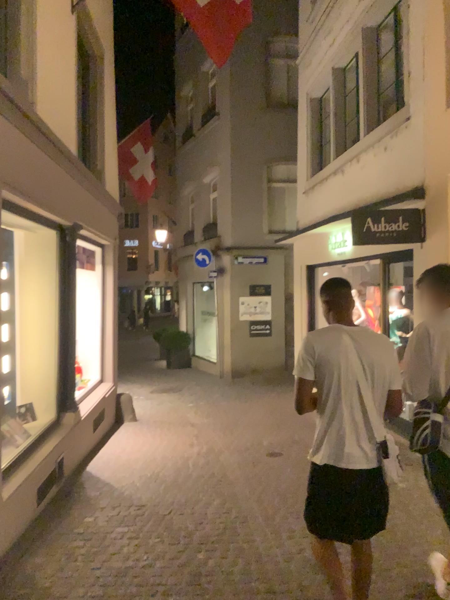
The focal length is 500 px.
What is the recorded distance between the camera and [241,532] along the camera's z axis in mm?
3715

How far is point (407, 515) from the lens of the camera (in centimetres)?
386

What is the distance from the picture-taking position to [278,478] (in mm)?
4902

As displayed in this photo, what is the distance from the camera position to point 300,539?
3646mm

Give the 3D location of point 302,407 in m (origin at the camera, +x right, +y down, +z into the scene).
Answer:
(0.37, 0.54, 2.35)

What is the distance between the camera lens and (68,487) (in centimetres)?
450

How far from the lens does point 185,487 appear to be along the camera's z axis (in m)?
4.61

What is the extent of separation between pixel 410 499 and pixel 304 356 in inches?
101

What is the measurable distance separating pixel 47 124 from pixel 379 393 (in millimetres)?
3598

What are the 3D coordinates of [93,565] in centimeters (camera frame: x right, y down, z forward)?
(-83, 172, 319)

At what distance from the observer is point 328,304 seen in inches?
98.7

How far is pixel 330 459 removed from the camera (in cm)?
233

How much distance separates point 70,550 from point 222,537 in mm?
1055

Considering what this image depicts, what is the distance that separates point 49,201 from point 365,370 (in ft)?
10.2

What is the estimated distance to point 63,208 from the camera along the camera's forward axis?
4707mm

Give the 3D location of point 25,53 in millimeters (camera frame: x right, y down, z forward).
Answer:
(-1533, -1852, 3883)
